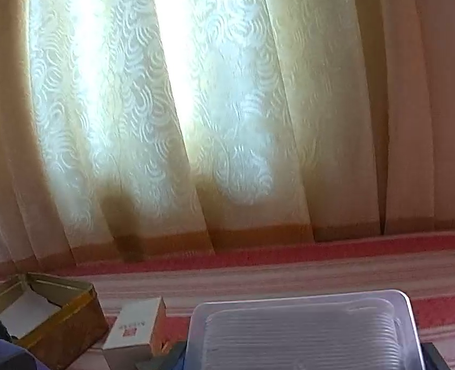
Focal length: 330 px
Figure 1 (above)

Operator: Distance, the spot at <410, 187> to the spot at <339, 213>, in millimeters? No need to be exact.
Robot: 113
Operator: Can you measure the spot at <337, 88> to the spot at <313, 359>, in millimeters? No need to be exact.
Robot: 404
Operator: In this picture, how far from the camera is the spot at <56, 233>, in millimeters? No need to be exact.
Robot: 530
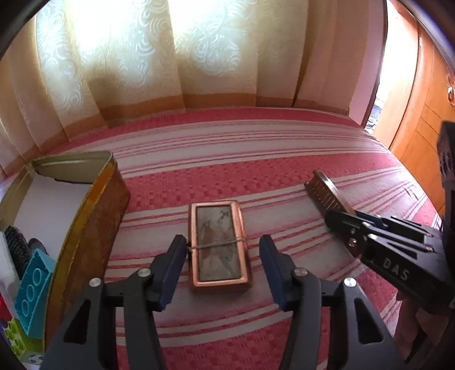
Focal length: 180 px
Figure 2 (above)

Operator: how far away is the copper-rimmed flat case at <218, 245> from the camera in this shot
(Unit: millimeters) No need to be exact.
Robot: 118
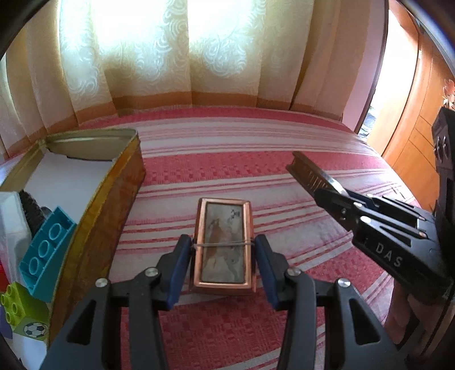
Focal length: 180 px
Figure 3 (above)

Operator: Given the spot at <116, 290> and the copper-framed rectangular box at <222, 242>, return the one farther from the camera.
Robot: copper-framed rectangular box at <222, 242>
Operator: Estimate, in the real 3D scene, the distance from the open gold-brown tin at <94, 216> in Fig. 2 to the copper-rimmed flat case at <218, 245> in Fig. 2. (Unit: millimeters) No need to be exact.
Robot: 95
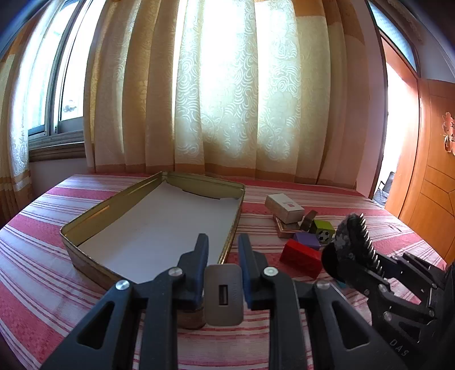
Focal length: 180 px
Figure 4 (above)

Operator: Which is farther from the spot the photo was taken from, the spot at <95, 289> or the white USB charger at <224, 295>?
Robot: spot at <95, 289>
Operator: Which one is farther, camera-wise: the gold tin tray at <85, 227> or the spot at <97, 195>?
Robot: spot at <97, 195>
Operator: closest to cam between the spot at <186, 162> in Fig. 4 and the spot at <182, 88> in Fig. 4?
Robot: spot at <182, 88> in Fig. 4
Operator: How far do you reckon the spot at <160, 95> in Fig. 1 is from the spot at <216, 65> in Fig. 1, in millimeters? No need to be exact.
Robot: 85
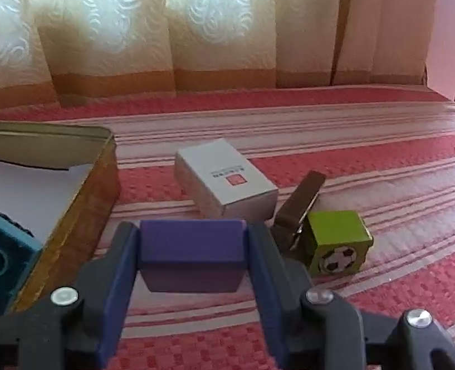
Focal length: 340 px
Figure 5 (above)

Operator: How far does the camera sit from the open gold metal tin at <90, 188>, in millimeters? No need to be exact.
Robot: 203
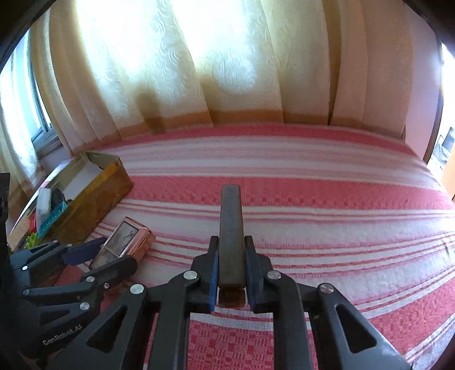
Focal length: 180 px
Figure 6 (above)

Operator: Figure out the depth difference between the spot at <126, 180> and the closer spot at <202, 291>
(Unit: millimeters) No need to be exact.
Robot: 152
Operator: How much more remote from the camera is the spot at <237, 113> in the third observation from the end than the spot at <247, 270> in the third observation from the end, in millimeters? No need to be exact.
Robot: 377
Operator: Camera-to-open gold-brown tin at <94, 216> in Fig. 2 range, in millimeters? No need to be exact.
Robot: 102
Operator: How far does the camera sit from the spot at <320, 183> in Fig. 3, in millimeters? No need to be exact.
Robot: 151
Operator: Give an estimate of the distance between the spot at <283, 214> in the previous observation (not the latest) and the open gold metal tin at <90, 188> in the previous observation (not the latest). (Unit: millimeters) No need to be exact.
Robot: 121
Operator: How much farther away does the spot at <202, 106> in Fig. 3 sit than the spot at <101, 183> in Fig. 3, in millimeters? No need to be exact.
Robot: 243
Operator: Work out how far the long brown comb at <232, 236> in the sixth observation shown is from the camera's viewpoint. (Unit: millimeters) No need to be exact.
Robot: 109
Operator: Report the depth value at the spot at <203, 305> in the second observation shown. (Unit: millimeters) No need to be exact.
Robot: 103
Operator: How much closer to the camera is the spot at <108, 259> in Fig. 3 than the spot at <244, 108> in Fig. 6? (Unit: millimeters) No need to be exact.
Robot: 215
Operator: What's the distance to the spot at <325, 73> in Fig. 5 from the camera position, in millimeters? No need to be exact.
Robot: 514
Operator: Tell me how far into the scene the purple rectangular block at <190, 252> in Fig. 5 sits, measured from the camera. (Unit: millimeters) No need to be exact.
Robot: 108
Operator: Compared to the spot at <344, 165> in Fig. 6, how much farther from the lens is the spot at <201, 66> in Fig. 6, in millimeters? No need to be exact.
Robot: 53
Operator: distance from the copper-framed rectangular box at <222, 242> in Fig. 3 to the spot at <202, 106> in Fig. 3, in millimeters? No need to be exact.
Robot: 321
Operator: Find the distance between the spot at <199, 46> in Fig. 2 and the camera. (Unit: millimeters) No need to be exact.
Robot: 218
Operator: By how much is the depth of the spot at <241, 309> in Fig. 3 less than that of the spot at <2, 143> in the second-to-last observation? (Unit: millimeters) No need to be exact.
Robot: 161
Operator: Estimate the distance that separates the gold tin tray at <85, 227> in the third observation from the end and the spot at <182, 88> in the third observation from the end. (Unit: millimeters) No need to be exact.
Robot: 401
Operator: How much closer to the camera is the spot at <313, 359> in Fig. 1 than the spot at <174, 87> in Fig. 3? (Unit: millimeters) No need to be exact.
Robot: 191
